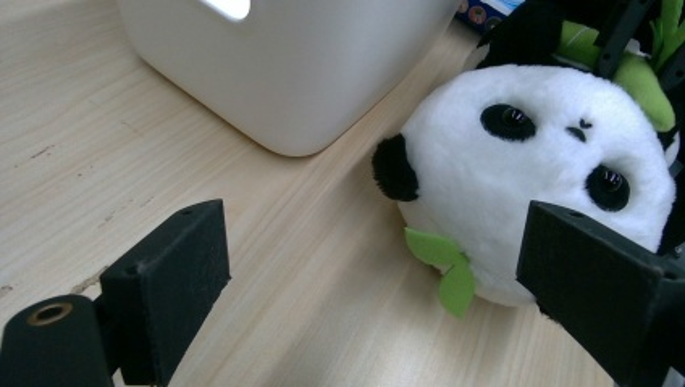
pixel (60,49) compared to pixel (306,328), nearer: pixel (306,328)
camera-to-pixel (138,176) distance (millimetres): 204
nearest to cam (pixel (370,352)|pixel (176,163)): pixel (370,352)
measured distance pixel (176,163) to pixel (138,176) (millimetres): 23
